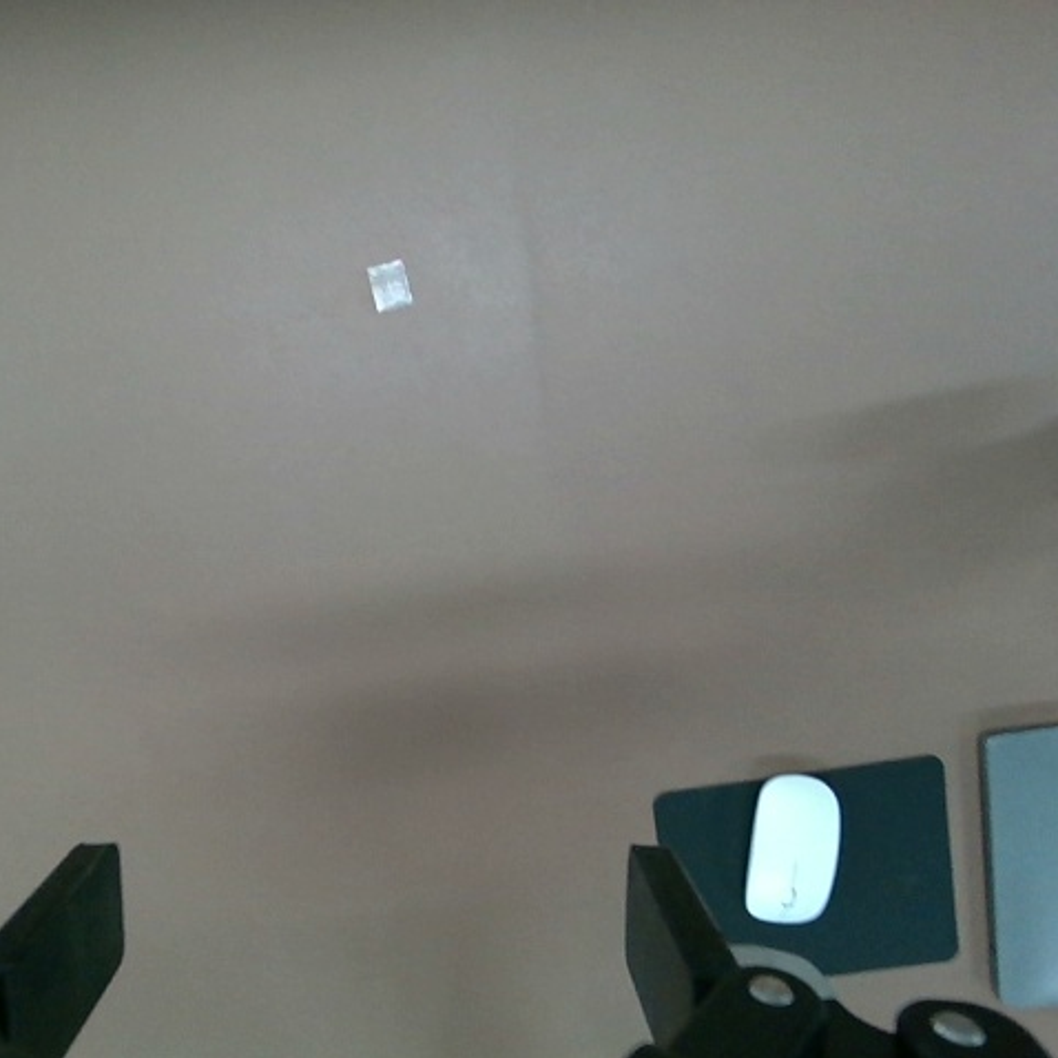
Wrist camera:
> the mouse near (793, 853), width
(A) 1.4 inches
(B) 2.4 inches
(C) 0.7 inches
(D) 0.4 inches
B
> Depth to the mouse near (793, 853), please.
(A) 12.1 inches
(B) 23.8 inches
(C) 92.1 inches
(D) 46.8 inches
B
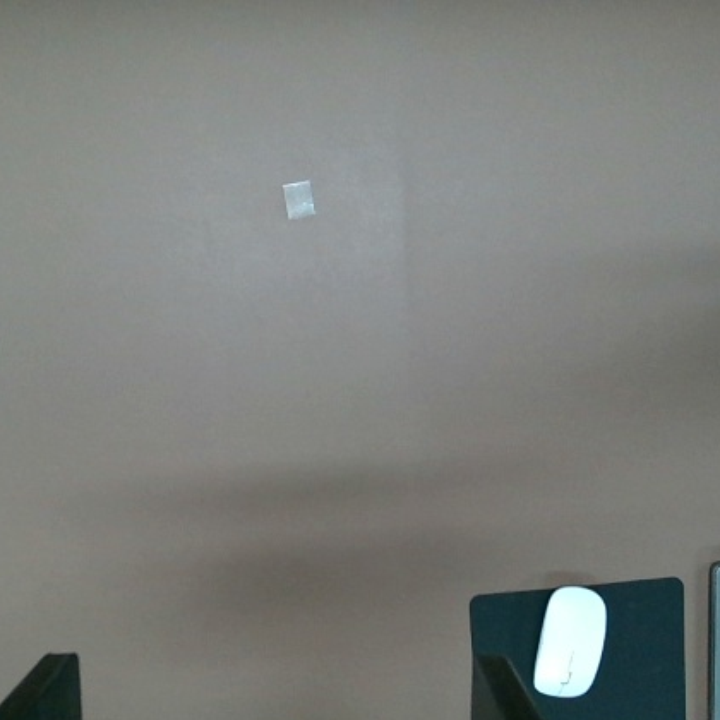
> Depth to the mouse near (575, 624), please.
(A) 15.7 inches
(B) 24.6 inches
B
